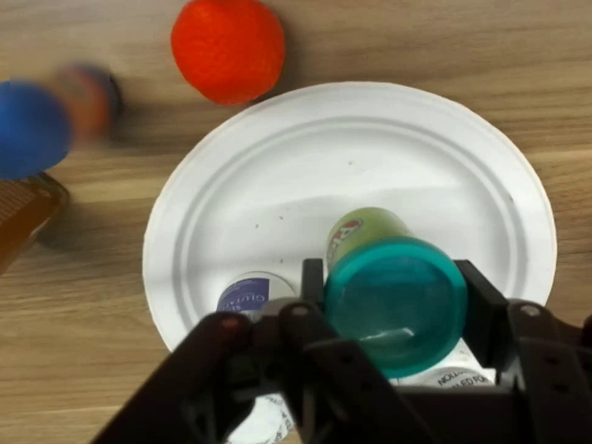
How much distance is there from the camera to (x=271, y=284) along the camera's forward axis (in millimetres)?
252

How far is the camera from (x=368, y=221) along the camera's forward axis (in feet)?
0.594

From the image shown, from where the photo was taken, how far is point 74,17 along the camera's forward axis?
206mm

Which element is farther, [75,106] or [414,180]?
[414,180]

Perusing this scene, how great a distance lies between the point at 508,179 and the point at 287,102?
0.370 feet

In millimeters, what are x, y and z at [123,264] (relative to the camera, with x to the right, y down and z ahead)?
(-100, 25, 264)

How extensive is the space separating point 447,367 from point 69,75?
0.211 metres

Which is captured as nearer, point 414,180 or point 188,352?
point 188,352

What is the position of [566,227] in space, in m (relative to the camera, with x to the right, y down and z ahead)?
(0.150, 0.003, 0.248)

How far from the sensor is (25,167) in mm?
162

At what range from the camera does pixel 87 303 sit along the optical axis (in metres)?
0.277

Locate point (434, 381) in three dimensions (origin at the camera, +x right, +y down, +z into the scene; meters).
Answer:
(0.061, 0.071, 0.199)

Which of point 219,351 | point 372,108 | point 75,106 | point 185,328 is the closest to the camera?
point 219,351

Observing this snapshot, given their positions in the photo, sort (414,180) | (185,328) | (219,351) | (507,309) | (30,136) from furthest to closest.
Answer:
(185,328) → (414,180) → (30,136) → (507,309) → (219,351)

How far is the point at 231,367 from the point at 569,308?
249 mm

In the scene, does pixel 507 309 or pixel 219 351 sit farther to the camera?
pixel 507 309

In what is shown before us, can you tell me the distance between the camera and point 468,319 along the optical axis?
14.8cm

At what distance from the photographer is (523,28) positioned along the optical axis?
0.203m

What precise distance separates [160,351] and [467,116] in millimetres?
229

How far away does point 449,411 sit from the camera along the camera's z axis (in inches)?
3.51

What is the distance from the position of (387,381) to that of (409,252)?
0.208ft

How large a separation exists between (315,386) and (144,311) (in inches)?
8.16

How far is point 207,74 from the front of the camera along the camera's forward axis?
176 mm
